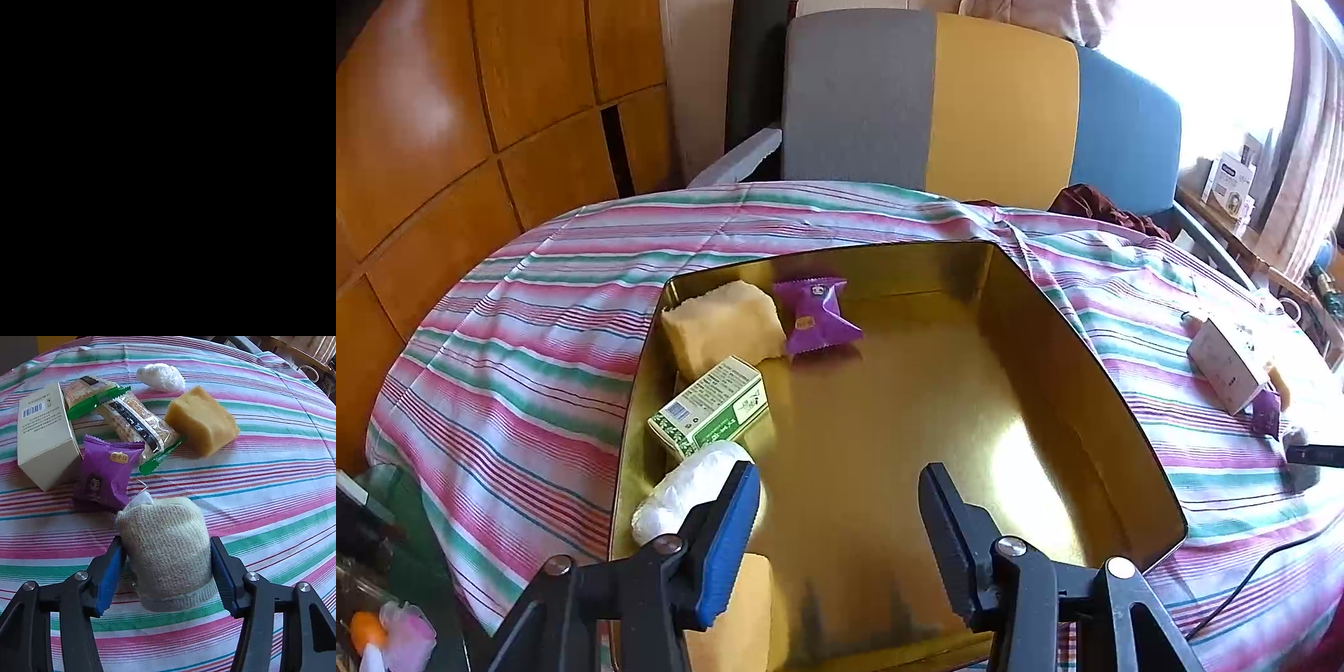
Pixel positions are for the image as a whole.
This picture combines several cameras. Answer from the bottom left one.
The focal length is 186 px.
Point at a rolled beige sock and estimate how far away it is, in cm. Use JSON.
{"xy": [167, 548], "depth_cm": 9.9}
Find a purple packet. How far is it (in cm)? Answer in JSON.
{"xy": [105, 472], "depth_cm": 13.5}
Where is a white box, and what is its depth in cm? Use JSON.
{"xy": [45, 436], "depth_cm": 12.1}
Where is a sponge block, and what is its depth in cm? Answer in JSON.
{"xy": [201, 421], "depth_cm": 16.7}
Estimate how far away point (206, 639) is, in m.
0.113
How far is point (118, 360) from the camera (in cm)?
25.1
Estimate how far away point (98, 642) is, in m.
0.103
